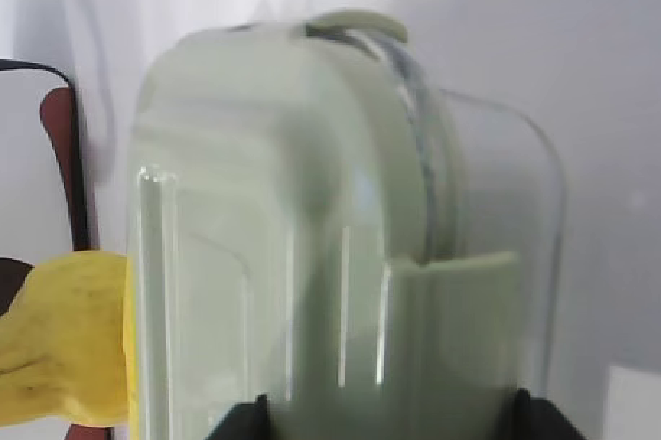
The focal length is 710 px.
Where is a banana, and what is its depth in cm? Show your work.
Pixel: (51, 359)
Edge pixels: (33, 269), (35, 419)
Apparent span = √((35 − 33)² + (419 − 269)²) = 150 px
Physical span ≈ 5.8 cm
Depth = focal length × physical span ÷ apparent span = 710 × 5.8 ÷ 150 = 27.5 cm
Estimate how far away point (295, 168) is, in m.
0.101
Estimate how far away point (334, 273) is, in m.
0.100
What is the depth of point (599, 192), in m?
0.139
